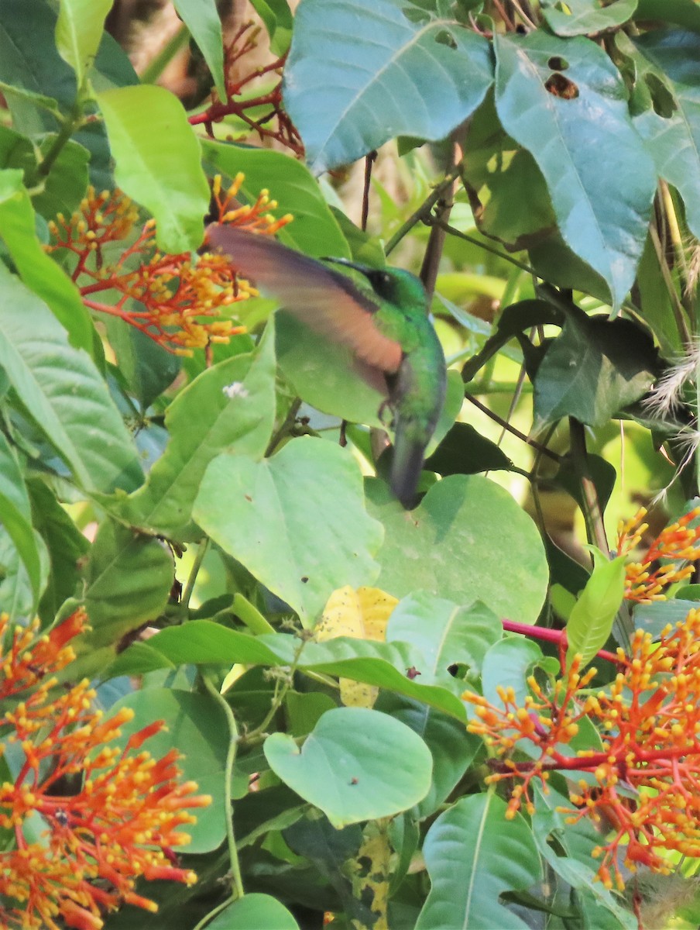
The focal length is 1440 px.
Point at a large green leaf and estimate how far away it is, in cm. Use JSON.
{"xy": [284, 651], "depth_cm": 32.8}
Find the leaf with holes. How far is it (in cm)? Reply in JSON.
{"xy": [578, 147], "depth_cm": 39.9}
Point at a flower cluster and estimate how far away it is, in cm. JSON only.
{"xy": [156, 274], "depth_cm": 35.6}
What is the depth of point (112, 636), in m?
0.321
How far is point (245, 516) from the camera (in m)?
0.326
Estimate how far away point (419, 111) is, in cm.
38.1
